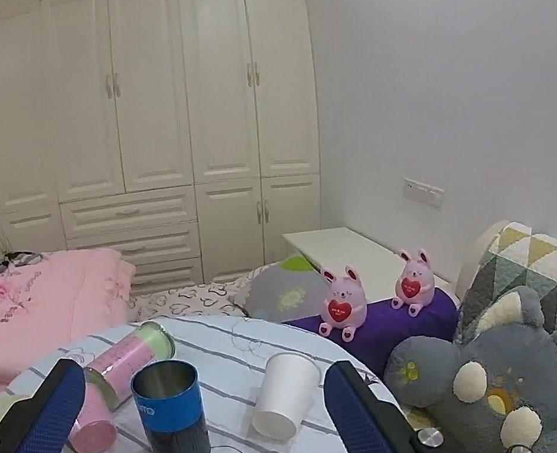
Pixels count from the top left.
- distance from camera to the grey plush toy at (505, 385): 61 centimetres
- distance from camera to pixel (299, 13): 205 centimetres
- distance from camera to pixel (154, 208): 200 centimetres
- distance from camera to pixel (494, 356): 68 centimetres
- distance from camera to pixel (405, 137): 149 centimetres
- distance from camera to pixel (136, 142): 189 centimetres
